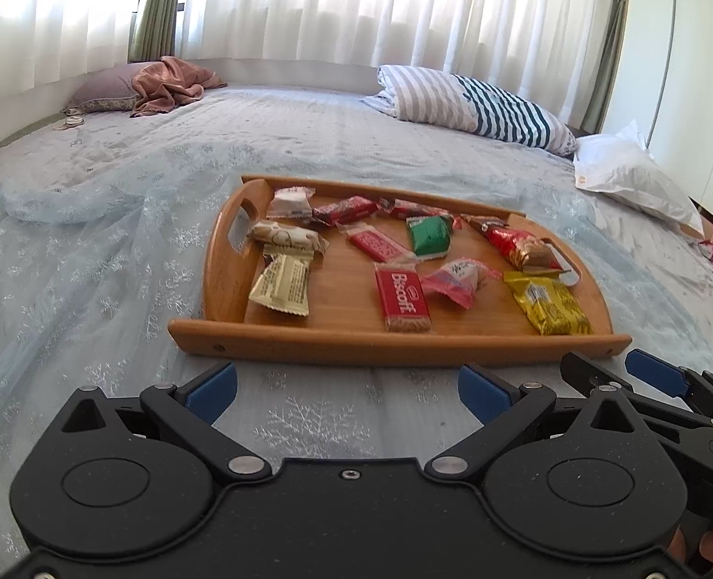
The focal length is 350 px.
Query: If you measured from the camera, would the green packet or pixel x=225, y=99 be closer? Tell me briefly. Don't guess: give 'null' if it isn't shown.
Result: The green packet, I think.
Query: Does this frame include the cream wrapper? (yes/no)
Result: yes
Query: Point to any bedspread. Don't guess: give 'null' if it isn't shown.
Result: x=97, y=248
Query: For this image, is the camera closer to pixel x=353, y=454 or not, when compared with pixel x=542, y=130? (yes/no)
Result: yes
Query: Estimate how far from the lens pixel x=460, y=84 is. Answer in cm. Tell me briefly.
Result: I'd say 116.6 centimeters.
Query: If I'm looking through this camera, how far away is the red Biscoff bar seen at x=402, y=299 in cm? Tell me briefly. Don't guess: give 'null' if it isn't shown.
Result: 25.3 centimeters or so.
